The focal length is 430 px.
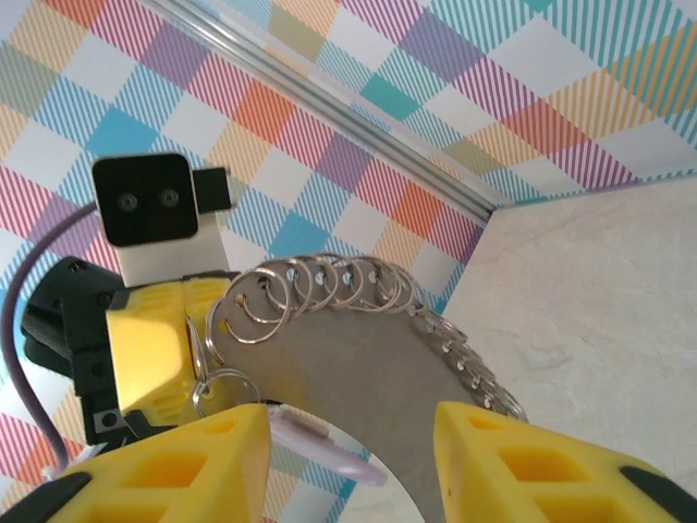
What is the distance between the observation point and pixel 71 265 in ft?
0.86

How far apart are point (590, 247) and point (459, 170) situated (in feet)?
1.03

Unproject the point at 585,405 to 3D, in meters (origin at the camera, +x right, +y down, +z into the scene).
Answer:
(0.253, 0.149, 0.444)

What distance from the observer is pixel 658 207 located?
491 millimetres

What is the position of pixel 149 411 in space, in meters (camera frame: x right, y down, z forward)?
(-0.062, 0.048, 0.137)

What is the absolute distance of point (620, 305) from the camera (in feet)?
1.54

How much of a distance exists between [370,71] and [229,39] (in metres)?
0.28

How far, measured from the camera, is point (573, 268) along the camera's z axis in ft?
1.84

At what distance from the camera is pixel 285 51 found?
0.72 m

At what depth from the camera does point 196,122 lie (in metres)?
0.75

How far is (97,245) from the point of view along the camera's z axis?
71.6 cm

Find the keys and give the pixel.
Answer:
[327,450]

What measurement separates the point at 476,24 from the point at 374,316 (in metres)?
0.43

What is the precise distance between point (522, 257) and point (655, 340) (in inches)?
10.88

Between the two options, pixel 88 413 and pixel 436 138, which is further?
pixel 436 138

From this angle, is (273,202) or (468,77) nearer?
(468,77)

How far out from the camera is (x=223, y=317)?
136 mm

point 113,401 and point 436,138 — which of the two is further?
point 436,138

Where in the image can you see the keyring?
(346, 284)
